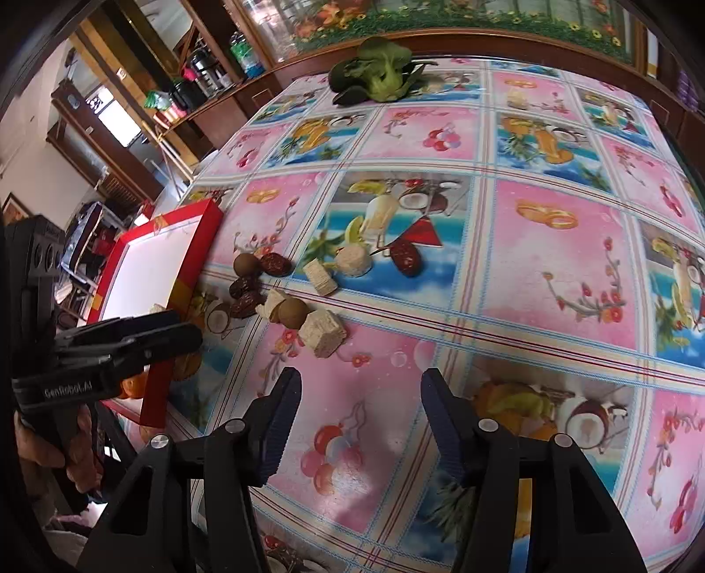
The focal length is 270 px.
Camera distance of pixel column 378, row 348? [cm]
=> 16.7 centimetres.
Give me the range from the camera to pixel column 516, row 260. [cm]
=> 16.2 centimetres.
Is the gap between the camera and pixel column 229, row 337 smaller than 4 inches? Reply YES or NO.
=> NO.
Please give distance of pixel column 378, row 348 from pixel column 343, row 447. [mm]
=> 65 millimetres.
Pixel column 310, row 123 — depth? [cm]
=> 34.4 centimetres.
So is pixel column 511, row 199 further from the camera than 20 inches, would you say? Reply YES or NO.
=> NO.
